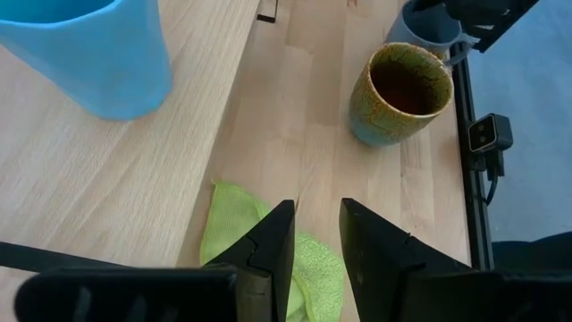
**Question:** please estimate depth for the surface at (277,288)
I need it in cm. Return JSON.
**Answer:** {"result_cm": 6.6}

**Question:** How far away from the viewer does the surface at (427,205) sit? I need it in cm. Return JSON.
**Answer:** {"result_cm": 38.6}

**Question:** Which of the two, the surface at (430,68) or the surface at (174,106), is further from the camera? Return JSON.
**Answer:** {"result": "surface at (430,68)"}

